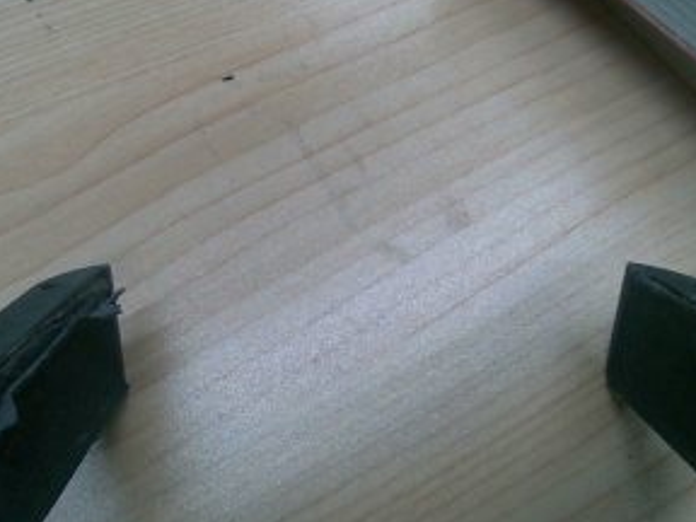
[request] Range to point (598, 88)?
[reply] 0.132 m from the camera.
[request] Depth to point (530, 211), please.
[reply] 0.117 m or so.
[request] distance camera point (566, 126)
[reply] Its depth is about 0.126 m.
